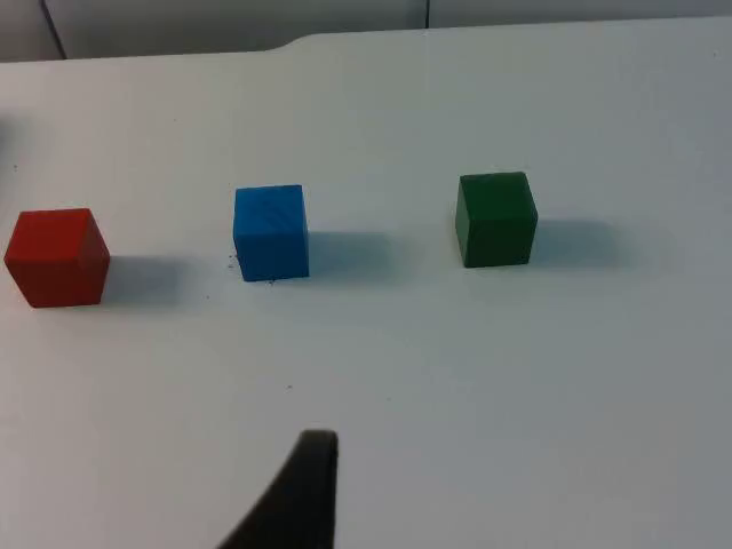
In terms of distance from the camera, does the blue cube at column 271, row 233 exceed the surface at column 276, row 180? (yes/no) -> No
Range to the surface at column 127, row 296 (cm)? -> About 51.3 cm
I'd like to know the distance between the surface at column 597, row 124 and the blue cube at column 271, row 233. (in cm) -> About 33.1 cm
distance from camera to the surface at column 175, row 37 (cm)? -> About 77.3 cm
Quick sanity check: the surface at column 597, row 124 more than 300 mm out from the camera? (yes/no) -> Yes
